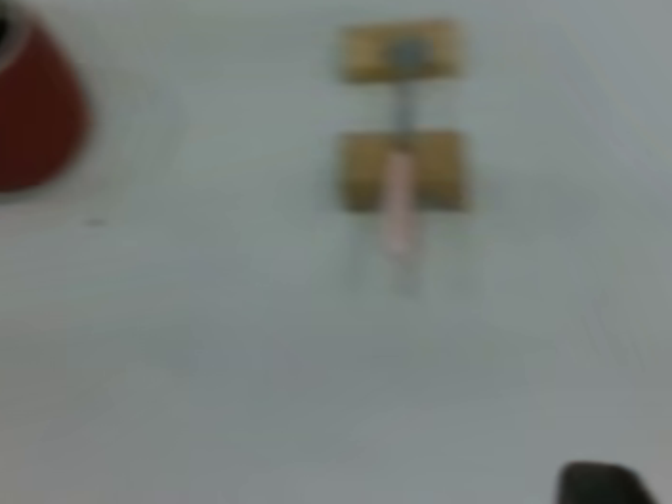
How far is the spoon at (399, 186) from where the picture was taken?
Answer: 584 millimeters
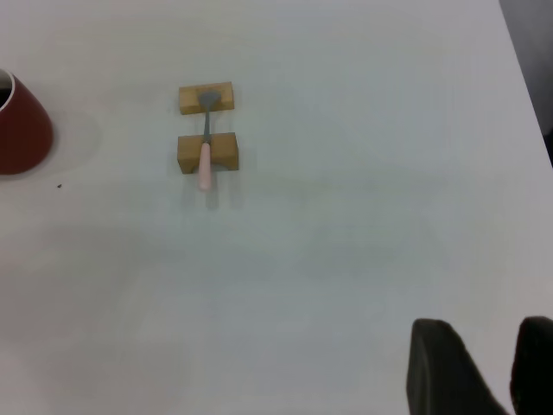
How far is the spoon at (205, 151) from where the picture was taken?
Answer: 571 millimeters
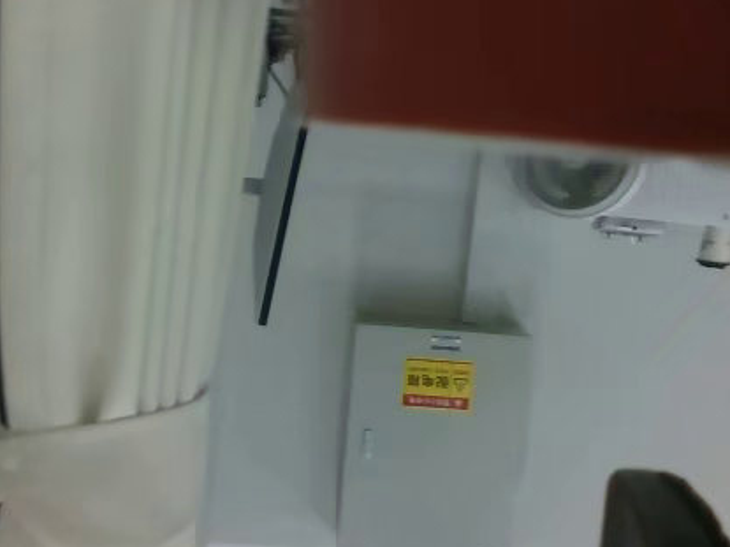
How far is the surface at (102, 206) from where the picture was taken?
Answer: 704 millimeters
